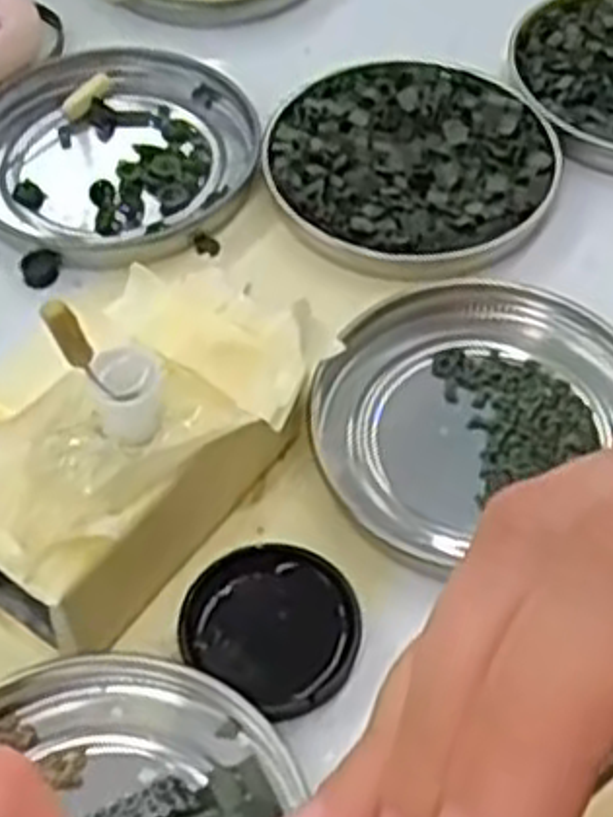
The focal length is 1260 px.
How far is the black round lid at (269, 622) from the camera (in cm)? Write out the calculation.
Edges: (177, 632), (362, 632)
True size ≈ 3.8 cm
Size in the image = 362 - 177 = 185 px
Distance = focal length · true size / size in the image = 1260 · 3.8 / 185 = 25.9 cm
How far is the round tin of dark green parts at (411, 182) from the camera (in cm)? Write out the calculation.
Edges: (262, 167), (562, 167)
True size ≈ 8.2 cm
Size in the image = 562 - 262 = 300 px
Distance = focal length · true size / size in the image = 1260 · 8.2 / 300 = 34.4 cm
